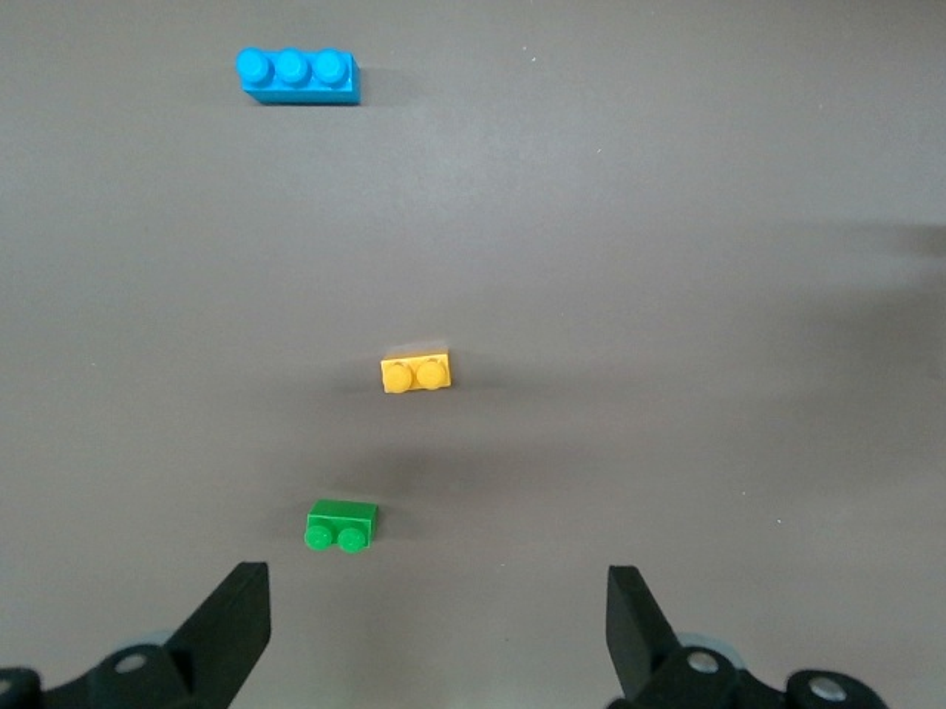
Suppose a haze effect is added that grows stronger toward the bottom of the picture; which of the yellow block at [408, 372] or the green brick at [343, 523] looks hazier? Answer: the green brick
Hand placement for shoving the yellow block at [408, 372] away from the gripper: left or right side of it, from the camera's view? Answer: right
